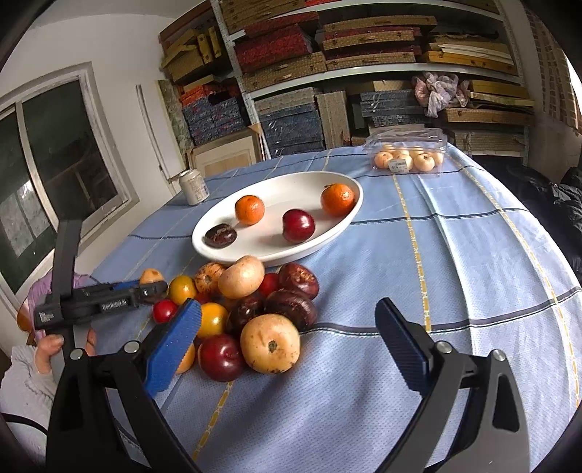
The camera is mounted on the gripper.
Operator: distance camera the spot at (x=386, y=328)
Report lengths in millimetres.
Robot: Roughly 92 mm from the viewpoint.
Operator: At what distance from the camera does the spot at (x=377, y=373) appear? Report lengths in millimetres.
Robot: That's 132 mm.
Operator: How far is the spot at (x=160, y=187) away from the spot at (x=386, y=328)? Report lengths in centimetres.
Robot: Roughly 170.9 cm in a straight line.
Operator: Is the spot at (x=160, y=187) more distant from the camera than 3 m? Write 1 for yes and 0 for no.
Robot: 0
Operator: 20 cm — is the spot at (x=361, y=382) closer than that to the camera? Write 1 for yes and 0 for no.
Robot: 1
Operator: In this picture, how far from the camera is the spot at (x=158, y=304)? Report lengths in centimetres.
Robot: It's about 21.8 cm away.
